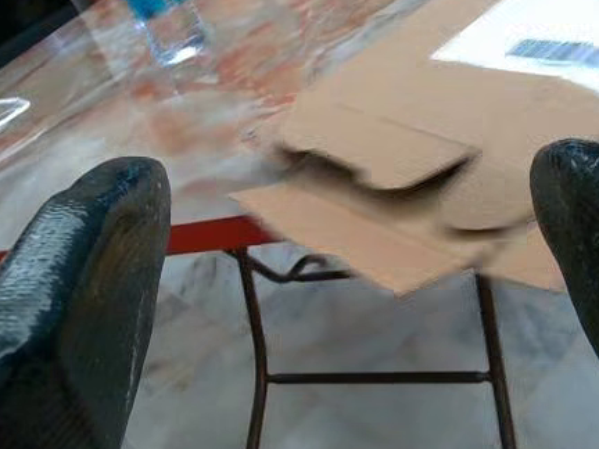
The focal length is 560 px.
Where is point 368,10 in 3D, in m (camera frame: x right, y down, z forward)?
(0.051, -0.158, 0.409)

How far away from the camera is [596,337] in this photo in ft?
0.267

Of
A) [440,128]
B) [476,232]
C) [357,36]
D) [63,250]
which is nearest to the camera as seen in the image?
[63,250]

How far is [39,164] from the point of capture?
42.4cm

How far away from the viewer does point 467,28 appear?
11.19 inches

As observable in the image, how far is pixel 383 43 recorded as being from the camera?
1.026ft

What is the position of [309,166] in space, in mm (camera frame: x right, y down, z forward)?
(5, -25, 243)

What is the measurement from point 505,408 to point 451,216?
48.4cm

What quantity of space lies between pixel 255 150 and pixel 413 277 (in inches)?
5.98

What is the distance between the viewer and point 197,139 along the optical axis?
0.337m

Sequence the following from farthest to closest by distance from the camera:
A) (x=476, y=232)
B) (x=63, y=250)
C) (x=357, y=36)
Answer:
1. (x=357, y=36)
2. (x=476, y=232)
3. (x=63, y=250)

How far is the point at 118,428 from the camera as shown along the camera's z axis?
0.070m

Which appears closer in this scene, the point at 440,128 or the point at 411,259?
the point at 411,259

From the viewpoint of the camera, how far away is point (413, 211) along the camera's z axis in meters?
0.191

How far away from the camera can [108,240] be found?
69 mm

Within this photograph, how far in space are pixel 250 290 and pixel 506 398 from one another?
0.379m

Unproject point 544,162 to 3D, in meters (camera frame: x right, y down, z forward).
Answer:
(0.043, -0.011, 0.097)

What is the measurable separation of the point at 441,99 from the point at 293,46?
0.200 meters

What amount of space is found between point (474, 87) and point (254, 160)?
114 millimetres

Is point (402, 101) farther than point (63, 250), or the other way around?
point (402, 101)

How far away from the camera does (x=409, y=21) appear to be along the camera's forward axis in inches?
12.78

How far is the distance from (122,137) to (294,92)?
0.138 meters

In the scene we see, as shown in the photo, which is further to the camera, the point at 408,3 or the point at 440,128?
the point at 408,3
